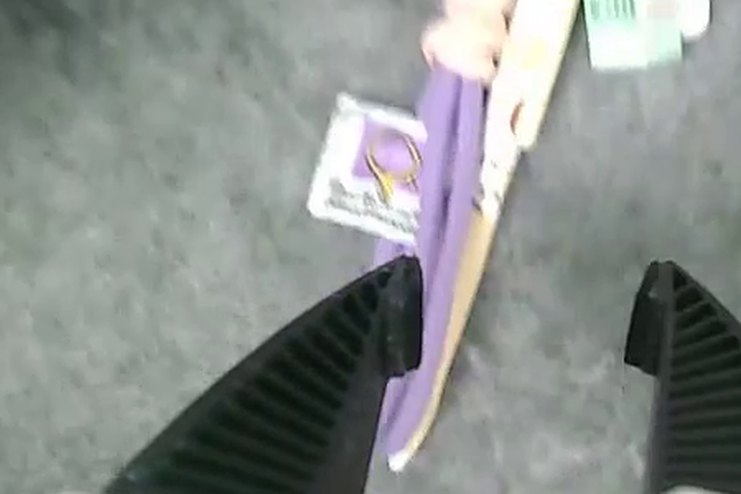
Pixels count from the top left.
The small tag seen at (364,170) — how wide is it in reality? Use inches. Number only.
0.9

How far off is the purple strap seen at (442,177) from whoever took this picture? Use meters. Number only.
0.174

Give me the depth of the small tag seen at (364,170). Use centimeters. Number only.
17.8

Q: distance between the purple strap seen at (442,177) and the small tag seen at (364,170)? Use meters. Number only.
0.019

